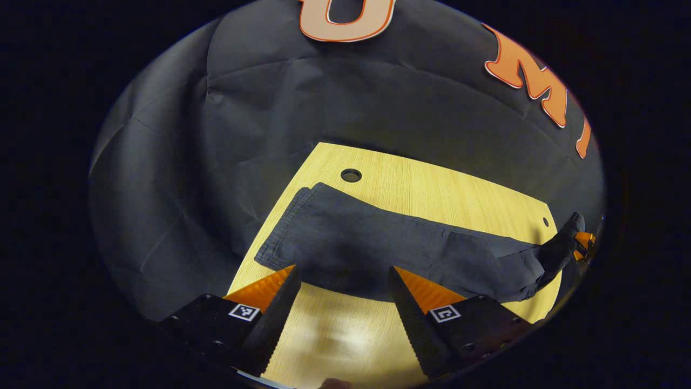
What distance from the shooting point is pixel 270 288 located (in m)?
0.094

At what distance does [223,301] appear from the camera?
0.198ft

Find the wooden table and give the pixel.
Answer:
(442, 188)

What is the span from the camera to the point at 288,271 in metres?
0.122

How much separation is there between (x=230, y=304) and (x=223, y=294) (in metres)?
0.883

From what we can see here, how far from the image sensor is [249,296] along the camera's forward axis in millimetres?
79

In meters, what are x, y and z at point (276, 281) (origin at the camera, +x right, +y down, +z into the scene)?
(-0.050, 0.069, 0.104)

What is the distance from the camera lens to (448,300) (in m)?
0.073

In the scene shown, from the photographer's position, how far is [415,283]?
101 mm

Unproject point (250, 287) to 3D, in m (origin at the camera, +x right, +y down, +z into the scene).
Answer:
(-0.065, 0.070, 0.091)

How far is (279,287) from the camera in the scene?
3.86 inches

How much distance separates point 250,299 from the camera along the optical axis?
3.03 inches
